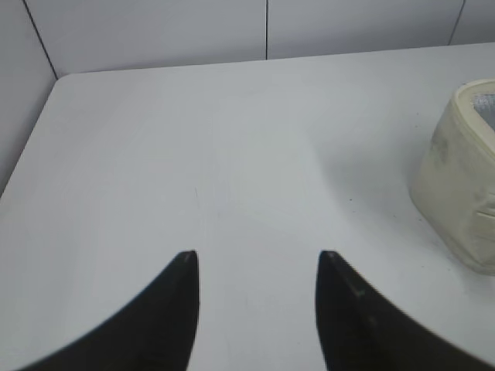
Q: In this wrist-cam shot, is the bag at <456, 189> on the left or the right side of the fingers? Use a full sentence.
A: The side of the gripper that the bag at <456, 189> is on is the right.
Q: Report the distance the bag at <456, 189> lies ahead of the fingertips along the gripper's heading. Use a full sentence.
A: The bag at <456, 189> lies ahead of the gripper tips, along the gripper axis, by 9.5 in.
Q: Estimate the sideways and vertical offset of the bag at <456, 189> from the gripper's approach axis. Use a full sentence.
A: To line the gripper up with the bag at <456, 189> in its own frame, it should move 7.8 in to the right and 2.8 in down.
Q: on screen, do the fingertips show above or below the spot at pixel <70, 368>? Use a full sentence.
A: In the picture, the fingertips are above the spot at pixel <70, 368>.
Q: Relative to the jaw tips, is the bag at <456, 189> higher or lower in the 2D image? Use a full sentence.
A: The bag at <456, 189> is higher in the 2D image.
